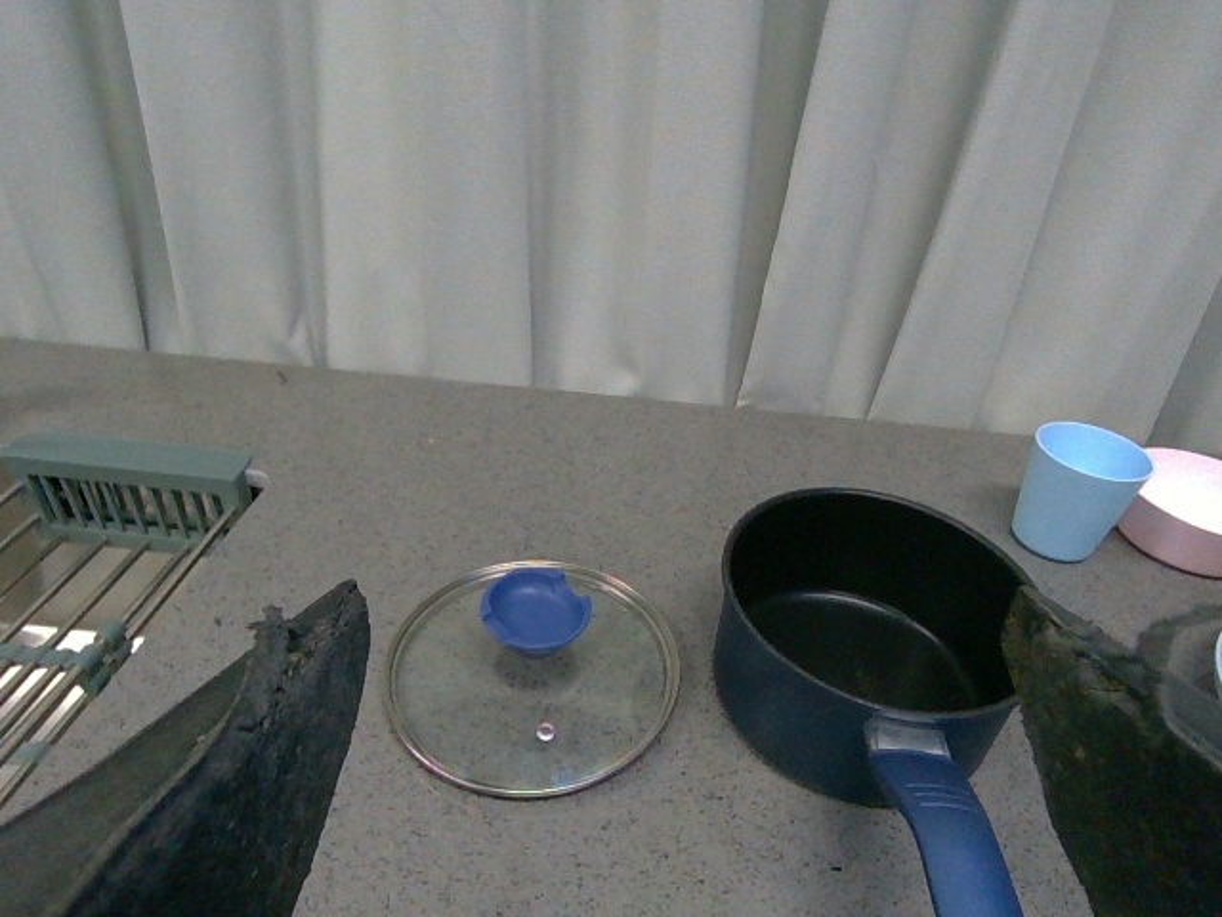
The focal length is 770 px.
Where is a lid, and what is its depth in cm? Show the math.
Pixel: (503, 721)
Endpoints: (388, 679), (678, 679)
Apparent size = 678 − 388 = 290 px
True size ≈ 16.5 cm
Distance = focal length × true size ÷ apparent size = 770 × 16.5 ÷ 290 = 43.8 cm
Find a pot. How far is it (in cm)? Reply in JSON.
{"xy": [860, 663], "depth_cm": 45.9}
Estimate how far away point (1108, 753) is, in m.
0.080
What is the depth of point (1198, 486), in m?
0.616
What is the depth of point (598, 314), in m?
0.700
